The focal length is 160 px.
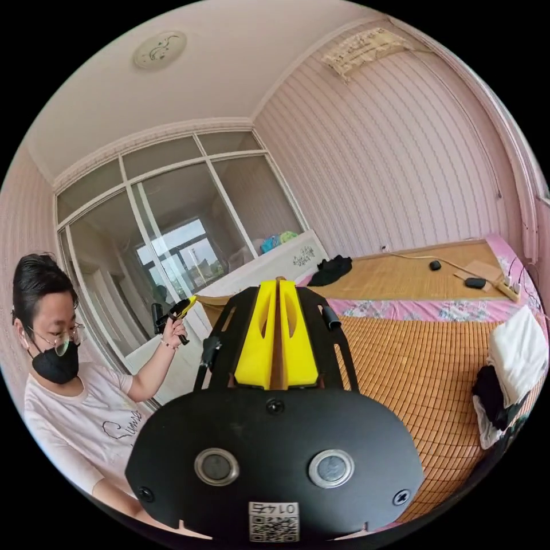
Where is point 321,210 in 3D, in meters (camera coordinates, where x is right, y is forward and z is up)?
(0.548, 1.785, 0.857)

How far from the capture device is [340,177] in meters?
1.387

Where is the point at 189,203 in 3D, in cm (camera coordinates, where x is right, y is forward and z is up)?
(-89.6, 141.2, 80.6)

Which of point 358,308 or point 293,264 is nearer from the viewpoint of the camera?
point 358,308

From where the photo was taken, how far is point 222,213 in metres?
1.607

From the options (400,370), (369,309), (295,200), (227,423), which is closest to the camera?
(227,423)

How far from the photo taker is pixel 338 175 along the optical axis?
54.44 inches

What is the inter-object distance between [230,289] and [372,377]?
4.578ft

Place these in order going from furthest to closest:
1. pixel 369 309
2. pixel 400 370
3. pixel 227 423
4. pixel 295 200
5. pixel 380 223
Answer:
1. pixel 295 200
2. pixel 380 223
3. pixel 369 309
4. pixel 400 370
5. pixel 227 423

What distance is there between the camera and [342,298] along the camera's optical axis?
121.2cm

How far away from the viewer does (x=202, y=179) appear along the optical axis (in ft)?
4.749

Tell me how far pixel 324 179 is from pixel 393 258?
3.601 feet

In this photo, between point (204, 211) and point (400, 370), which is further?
point (204, 211)

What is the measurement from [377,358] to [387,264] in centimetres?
96.8

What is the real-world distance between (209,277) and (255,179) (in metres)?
1.300

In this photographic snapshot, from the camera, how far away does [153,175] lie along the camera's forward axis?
43.80 inches

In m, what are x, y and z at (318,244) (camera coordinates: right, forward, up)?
(0.558, 2.030, 0.481)

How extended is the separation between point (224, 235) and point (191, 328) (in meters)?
1.048

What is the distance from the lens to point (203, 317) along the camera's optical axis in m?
1.444

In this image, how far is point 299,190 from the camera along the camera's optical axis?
1.804 m

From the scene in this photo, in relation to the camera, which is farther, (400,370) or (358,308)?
(358,308)

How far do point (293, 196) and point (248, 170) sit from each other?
25.91 inches

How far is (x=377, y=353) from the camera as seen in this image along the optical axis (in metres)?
0.637
